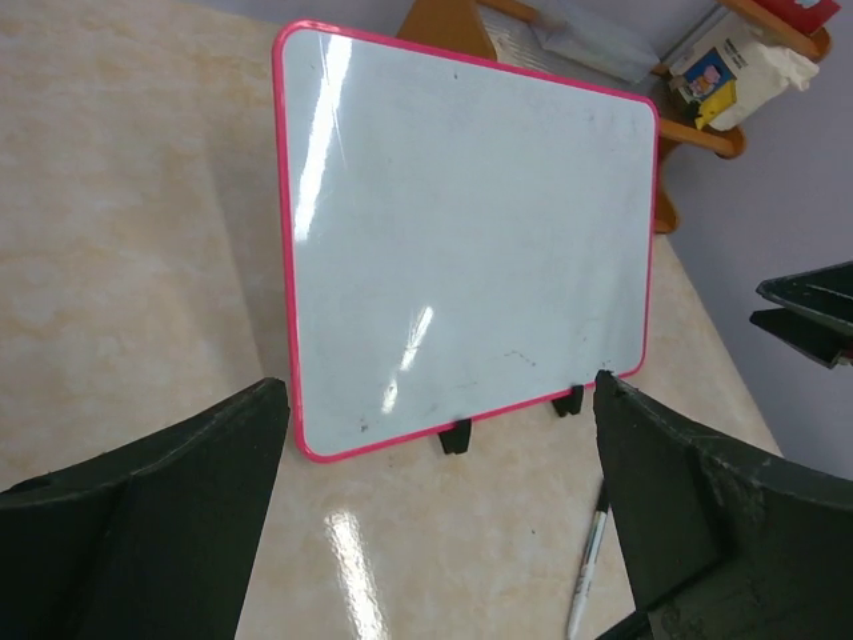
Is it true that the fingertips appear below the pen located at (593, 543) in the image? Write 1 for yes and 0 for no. 0
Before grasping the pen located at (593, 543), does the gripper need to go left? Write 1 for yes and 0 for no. 0
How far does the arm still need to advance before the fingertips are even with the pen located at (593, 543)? Around 7.5 centimeters
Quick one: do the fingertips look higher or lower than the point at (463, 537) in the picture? Higher
